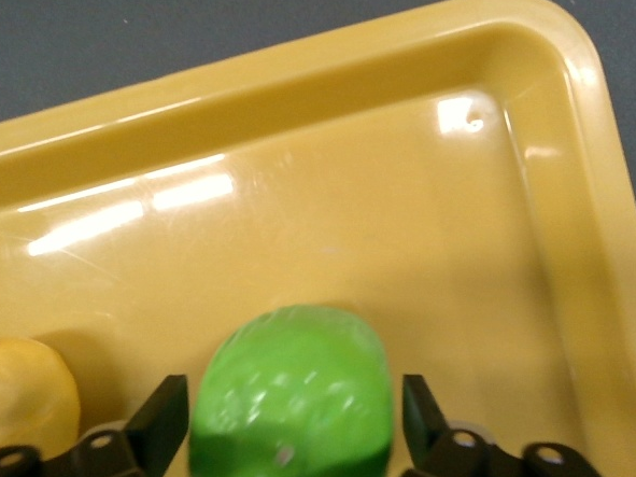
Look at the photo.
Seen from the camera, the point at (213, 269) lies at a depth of 7.3 in.
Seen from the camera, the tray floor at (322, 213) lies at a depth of 7.2 in.
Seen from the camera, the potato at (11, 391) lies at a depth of 5.6 in.
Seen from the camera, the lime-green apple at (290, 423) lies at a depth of 4.7 in.
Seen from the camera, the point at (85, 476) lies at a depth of 3.6 in.
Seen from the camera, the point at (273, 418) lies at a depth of 4.7 in.
